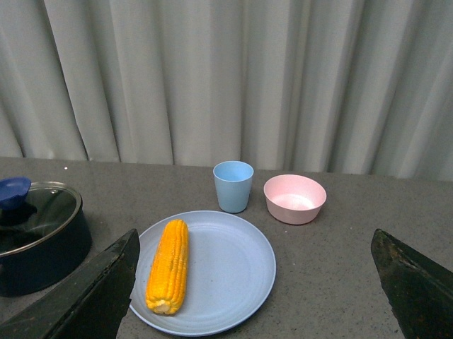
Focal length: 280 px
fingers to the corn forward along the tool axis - 16.0 cm
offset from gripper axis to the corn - 8.6 cm left, then 23.6 cm down
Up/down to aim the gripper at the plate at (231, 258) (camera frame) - down
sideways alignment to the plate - 0.1 cm left
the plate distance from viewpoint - 45.5 cm
